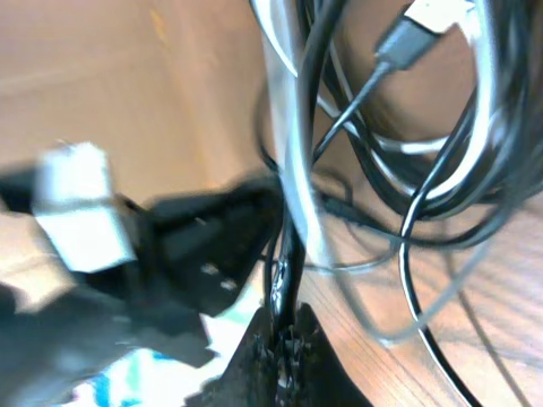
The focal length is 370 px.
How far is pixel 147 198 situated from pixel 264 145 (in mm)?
646

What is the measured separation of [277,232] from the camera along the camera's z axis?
0.22m

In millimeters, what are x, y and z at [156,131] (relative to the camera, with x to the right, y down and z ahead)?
(-283, -177, 906)

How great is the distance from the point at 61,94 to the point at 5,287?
2.480 ft

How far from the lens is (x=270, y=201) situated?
0.21m

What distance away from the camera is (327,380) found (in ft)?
0.20

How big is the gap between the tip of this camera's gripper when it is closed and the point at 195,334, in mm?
125

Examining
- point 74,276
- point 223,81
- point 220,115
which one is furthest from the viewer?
point 220,115

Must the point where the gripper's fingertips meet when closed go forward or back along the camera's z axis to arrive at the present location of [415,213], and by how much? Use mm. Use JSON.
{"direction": "forward", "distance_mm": 53}

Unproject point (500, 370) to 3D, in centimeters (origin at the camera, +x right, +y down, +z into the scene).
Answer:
(9.4, 6.8, 14.8)

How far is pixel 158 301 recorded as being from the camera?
184 mm

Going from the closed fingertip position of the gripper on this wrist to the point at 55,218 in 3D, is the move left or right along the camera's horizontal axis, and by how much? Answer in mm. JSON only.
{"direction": "left", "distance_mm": 84}

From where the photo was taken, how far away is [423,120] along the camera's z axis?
0.14 m

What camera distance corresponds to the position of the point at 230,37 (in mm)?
347

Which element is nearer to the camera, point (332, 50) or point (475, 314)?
point (475, 314)

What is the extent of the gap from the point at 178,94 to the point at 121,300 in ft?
2.60

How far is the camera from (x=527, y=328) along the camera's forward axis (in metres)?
0.13

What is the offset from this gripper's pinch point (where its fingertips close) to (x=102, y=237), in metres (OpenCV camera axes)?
(-0.074, -0.020, 0.064)

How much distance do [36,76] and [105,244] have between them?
2.703 ft

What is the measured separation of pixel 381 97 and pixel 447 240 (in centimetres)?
6.7

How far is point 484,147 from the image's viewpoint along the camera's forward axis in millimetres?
112

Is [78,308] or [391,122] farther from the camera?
[78,308]

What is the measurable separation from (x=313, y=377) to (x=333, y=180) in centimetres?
18.2

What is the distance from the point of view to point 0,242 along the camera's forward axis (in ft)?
2.71

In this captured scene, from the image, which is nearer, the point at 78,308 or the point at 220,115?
the point at 78,308

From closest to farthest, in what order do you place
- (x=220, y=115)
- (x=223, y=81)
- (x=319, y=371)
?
(x=319, y=371) → (x=223, y=81) → (x=220, y=115)

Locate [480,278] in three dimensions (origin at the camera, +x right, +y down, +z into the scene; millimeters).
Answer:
(81, 29, 141)
